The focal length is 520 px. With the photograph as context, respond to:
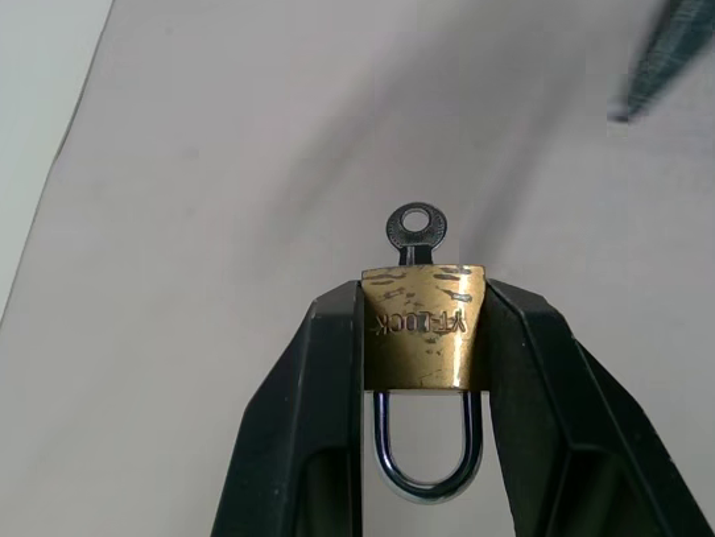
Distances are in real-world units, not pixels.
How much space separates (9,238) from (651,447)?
0.904ft

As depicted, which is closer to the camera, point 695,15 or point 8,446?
point 695,15

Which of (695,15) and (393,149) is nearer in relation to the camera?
(695,15)

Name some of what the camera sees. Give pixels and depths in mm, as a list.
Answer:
- small key (414,230): 112 mm

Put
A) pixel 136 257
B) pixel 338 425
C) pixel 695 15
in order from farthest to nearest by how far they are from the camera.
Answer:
pixel 136 257 → pixel 695 15 → pixel 338 425

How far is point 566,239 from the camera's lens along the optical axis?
0.736 feet

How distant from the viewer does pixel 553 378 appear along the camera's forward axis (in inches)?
2.62

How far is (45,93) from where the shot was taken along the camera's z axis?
0.297 metres

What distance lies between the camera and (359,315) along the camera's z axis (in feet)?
0.279

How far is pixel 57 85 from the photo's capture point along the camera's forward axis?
0.300m

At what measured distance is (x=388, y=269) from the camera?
9.4 cm

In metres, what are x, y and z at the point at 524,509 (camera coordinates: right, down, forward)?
(0.023, 0.033, 0.071)

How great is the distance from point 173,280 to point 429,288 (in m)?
0.166

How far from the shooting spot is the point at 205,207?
0.246 m

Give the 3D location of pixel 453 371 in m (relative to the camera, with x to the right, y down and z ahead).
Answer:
(0.016, 0.017, 0.087)

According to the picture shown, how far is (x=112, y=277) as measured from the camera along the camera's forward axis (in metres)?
0.232

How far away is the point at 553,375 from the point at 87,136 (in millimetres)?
282

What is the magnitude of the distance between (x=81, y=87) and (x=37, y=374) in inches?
6.74
